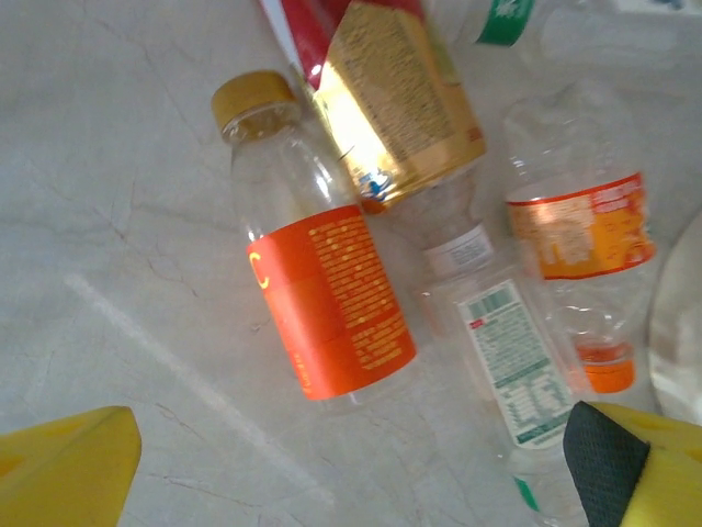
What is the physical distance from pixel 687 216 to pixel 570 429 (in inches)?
8.80

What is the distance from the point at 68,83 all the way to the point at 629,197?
0.927 feet

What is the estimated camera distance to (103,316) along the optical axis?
0.235m

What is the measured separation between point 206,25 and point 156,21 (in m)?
0.027

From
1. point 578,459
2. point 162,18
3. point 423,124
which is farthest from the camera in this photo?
point 162,18

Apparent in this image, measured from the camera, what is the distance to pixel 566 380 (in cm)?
19.0

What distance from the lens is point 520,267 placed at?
19.3 cm

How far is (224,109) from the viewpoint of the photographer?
19.5 centimetres

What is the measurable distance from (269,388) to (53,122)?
185mm

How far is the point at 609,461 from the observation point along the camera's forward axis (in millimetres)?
79

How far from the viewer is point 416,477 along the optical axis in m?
0.248

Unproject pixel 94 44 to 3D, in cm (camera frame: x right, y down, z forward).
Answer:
(-13.4, -11.8, 22.8)

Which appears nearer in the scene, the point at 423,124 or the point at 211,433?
the point at 423,124

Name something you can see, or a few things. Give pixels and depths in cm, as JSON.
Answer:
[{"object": "yellow cap", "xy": [255, 101], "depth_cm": 19.6}, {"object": "white-green label", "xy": [499, 351], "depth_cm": 18.8}, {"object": "gold-labelled bottle", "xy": [395, 110], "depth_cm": 17.3}]

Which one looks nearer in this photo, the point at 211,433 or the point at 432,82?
the point at 432,82

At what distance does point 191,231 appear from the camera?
23.6 centimetres

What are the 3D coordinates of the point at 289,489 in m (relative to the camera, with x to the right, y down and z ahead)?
(-0.032, 0.128, 0.244)

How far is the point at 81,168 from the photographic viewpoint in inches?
9.07
